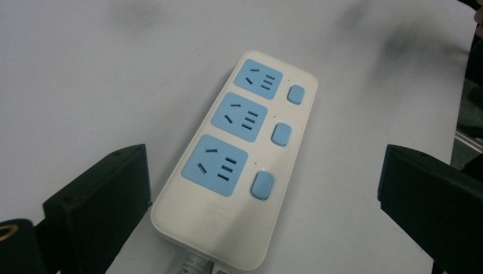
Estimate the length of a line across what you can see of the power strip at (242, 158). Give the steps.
Actual span ≈ 7.0 cm
Endpoints: (194, 137), (289, 179)
Span in the image = √((289 − 194)² + (179 − 137)²) = 104 px
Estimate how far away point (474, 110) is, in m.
1.181
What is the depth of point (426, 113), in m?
0.262
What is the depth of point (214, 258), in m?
0.136
